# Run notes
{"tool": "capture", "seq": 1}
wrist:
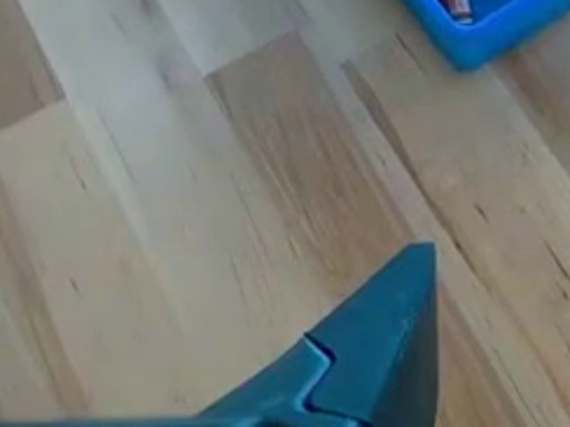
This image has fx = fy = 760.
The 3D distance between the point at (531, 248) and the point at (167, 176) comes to 12.7 centimetres.
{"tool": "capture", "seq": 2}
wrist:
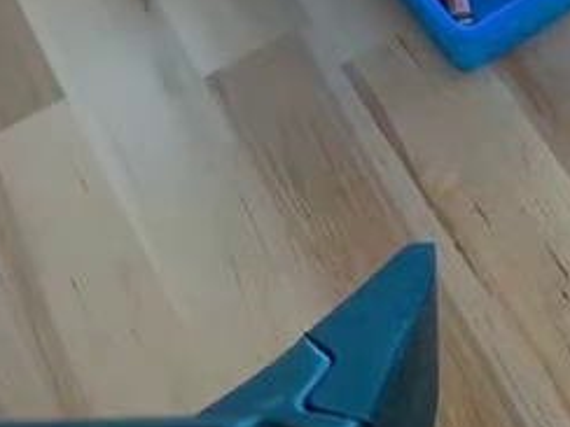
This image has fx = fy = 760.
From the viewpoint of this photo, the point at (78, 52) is 29.9 centimetres away.
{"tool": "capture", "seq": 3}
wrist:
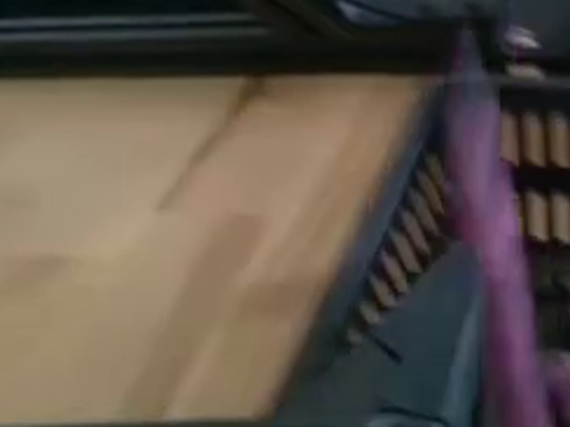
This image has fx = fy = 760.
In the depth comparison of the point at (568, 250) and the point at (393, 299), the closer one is the point at (393, 299).
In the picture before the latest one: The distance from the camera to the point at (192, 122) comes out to 28.2 centimetres.
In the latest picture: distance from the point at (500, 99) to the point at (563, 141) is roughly 2.0 centimetres
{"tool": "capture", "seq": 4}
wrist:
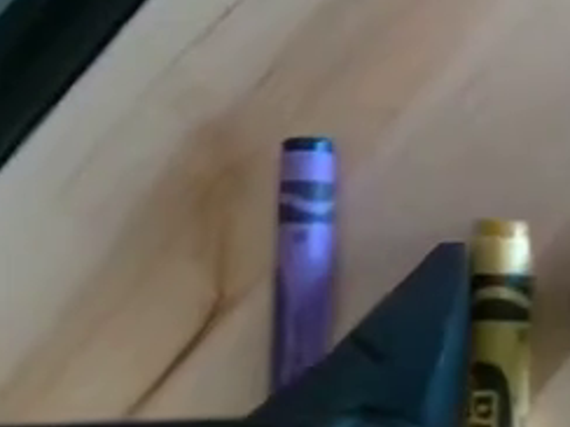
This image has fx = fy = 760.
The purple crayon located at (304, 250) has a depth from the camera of 11.8 centimetres.
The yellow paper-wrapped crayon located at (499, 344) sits 10.2 centimetres from the camera.
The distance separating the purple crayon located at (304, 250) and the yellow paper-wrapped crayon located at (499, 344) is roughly 3.3 centimetres.
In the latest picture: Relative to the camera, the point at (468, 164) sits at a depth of 11.4 centimetres.
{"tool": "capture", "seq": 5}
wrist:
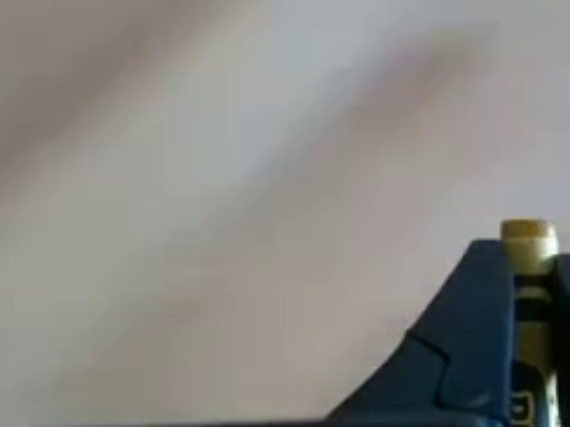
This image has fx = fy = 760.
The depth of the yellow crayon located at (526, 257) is 9.6 centimetres.
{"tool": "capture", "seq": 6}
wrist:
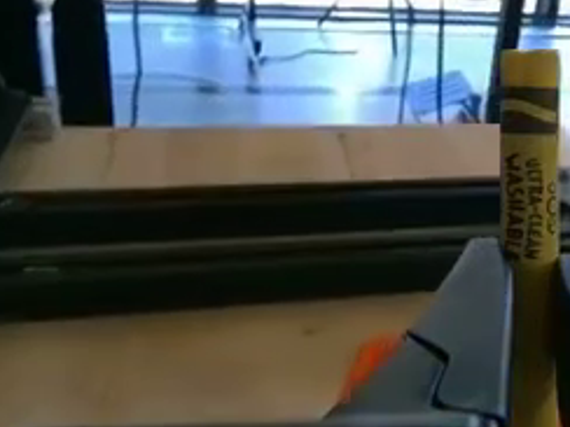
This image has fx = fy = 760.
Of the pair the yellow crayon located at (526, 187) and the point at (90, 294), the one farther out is the point at (90, 294).
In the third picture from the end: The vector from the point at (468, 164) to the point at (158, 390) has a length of 6.1 centimetres.
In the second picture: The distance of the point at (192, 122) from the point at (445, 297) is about 10.8 centimetres.
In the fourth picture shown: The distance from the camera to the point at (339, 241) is 12.1 centimetres.
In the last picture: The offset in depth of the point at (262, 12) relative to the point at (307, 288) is 289.9 centimetres.
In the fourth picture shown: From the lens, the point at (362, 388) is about 6.7 centimetres away.
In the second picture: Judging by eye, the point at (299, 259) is 26.0 centimetres from the camera.
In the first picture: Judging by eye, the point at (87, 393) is 26.3 centimetres from the camera.
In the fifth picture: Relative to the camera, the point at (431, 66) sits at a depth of 19.4 centimetres.
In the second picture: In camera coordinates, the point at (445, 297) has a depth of 24.7 centimetres.
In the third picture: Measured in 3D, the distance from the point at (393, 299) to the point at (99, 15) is 26.8 centimetres.
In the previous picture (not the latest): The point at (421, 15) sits 19.9 centimetres from the camera.
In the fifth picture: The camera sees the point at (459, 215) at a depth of 18.2 centimetres.
